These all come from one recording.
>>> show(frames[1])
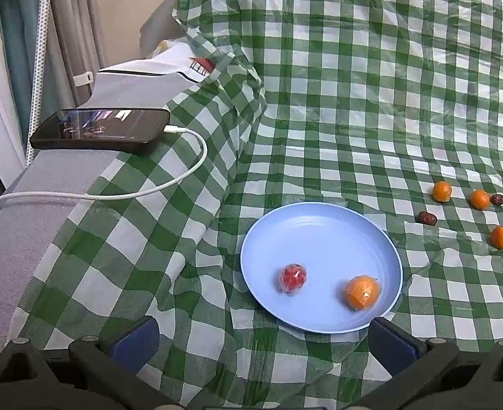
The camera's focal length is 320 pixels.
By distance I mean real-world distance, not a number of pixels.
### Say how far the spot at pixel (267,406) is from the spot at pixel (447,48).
730 mm

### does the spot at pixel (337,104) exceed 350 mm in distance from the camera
yes

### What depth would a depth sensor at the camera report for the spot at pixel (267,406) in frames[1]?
251 mm

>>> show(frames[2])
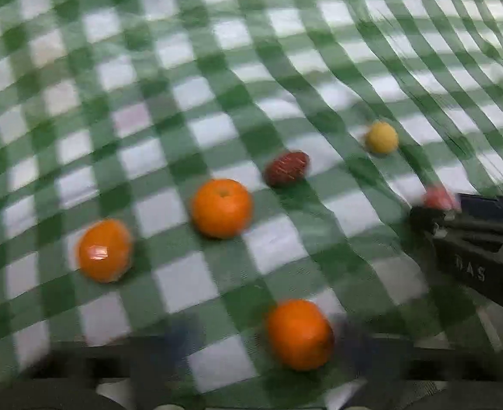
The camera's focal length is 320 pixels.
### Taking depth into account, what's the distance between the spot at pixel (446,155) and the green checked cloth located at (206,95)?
217 mm

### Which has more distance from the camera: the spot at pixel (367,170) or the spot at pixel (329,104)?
the spot at pixel (329,104)

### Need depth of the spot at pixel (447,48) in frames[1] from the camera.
542 mm

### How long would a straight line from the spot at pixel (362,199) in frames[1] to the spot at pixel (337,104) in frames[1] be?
237 mm

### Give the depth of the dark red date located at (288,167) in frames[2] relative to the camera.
218 mm

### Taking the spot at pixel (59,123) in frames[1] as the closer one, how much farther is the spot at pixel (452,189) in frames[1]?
183 mm

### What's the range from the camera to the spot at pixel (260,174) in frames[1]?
528 mm

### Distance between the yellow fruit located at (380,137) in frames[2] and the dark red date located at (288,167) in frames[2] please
81 mm

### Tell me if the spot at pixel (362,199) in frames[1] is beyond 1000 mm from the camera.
no

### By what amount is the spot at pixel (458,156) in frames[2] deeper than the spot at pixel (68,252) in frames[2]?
31 mm

